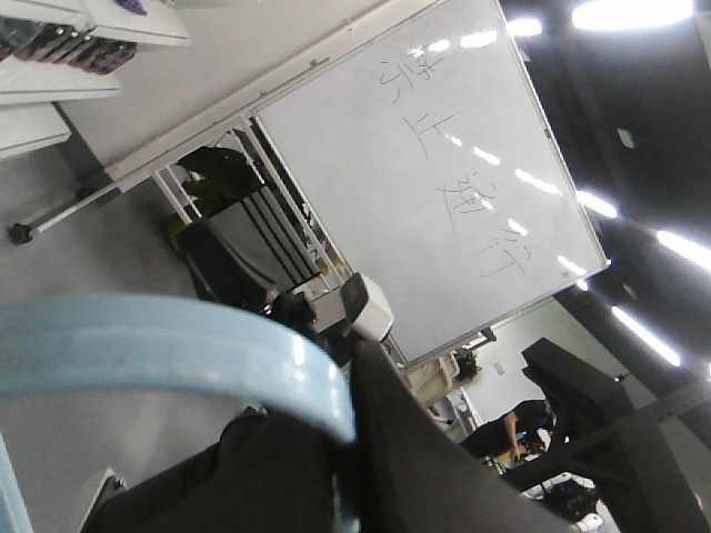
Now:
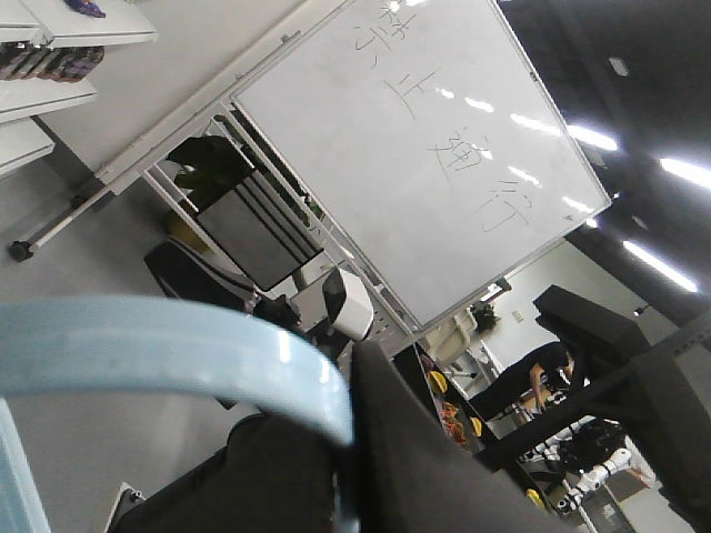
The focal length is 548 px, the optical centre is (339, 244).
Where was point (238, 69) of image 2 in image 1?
[263, 86]
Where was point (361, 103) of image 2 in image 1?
[378, 135]
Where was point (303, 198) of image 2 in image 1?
[307, 220]
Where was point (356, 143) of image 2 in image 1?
[367, 173]
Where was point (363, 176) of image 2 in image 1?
[370, 205]
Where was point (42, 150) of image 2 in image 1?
[58, 137]
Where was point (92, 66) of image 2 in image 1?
[122, 61]
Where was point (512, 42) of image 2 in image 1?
[531, 98]
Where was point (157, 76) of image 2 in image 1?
[181, 82]
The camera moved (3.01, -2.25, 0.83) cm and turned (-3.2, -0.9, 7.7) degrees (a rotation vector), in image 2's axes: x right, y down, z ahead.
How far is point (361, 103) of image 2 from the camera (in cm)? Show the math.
Match in image 1: (378, 135)
Lens distortion: small
With the camera's turn undone = (378, 135) rotated by (3.2, 0.9, -7.7) degrees = (370, 98)
Parallax in x = 370 - 361 = 9 px, too small to triangulate
Depth by eye ≈ 190.5 cm
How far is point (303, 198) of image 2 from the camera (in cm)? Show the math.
Match in image 1: (307, 220)
Lens distortion: small
With the camera's turn undone = (307, 220) rotated by (3.2, 0.9, -7.7) degrees = (311, 193)
Parallax in x = 311 - 303 = 8 px, too small to triangulate
Depth by eye ≈ 207.2 cm
